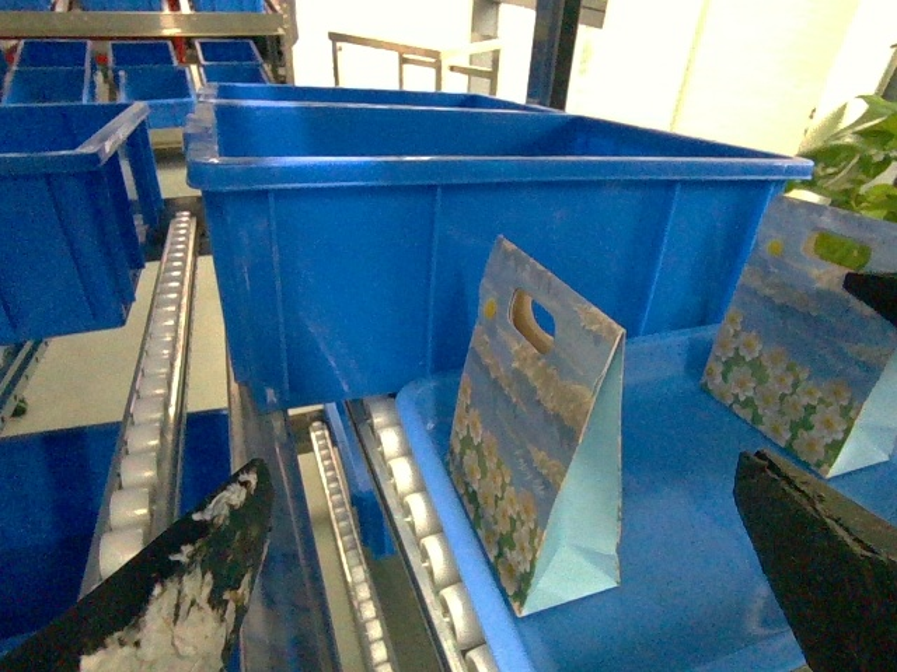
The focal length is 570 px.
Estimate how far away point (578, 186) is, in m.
0.399
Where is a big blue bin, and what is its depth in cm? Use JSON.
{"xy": [356, 216], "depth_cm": 34.2}
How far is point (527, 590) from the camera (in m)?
0.265
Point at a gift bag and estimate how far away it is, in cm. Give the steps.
Location: (534, 454)
Endpoints: (531, 612), (538, 265)
Size in the image = sqrt((538 - 531)^2 + (612 - 265)^2) = 347 px
Actual size: about 16.5 cm
Depth = focal length * actual size / size in the image = 570 * 16.5 / 347 = 27.1 cm
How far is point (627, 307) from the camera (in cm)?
47.3
